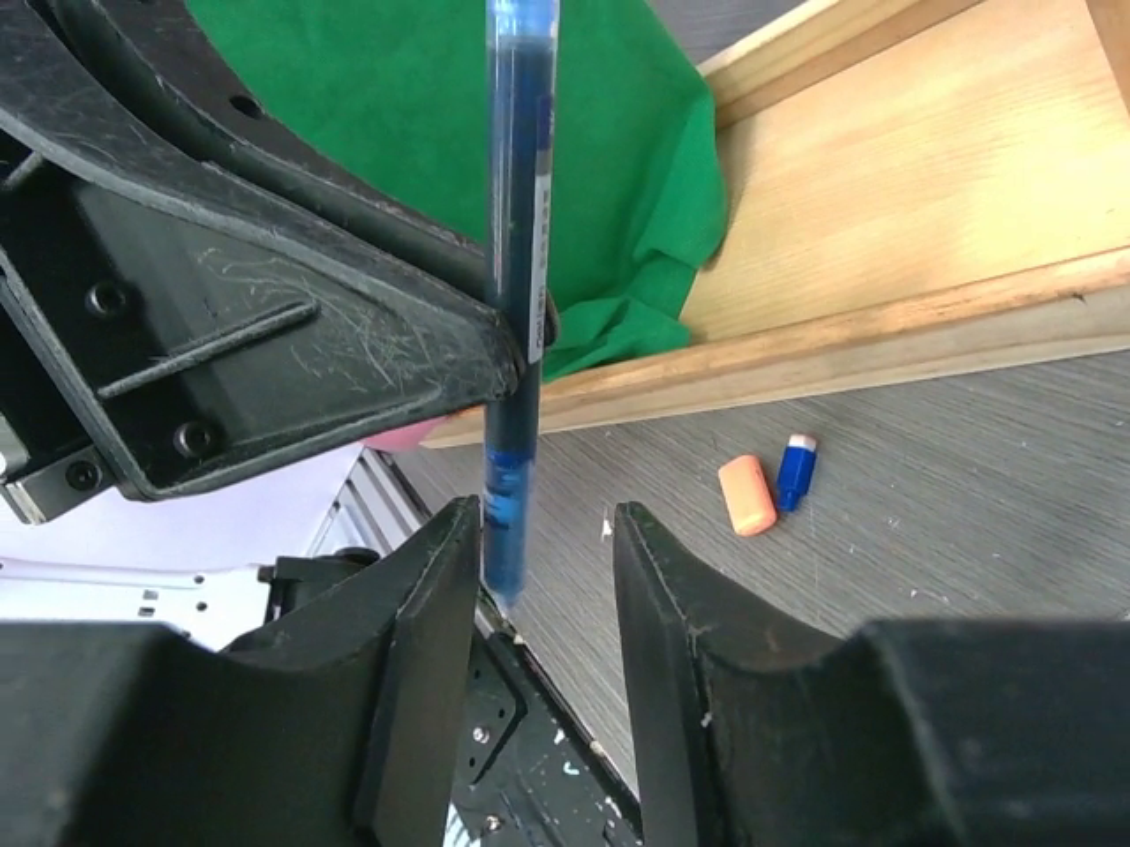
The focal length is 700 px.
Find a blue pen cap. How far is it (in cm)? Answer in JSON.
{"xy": [798, 463], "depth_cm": 35.6}
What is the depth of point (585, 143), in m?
0.42
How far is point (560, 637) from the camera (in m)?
0.45
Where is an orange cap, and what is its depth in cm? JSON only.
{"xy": [747, 494], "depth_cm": 36.5}
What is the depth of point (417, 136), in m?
0.36
